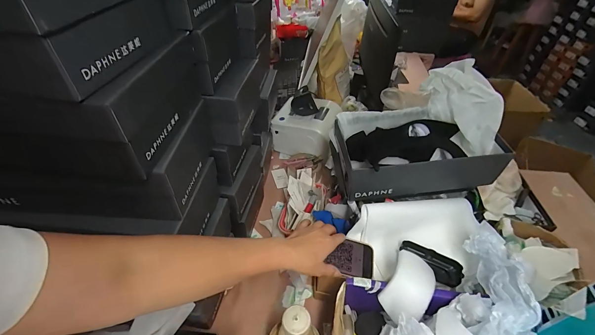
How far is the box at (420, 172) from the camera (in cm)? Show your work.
Edge pixels: (329, 147), (507, 165)
True size ~ 38.1 cm
Size in the image = sqrt((507 - 329)**2 + (165 - 147)**2) = 179 px
Focal length ~ 280 px
Depth = focal length * true size / size in the image = 280 * 38.1 / 179 = 59.6 cm
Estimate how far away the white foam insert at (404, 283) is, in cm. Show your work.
Edge pixels: (422, 259), (393, 321)
True size ~ 10.9 cm
Size in the image = sqrt((422 - 393)**2 + (321 - 259)**2) = 68 px
Depth = focal length * true size / size in the image = 280 * 10.9 / 68 = 44.9 cm
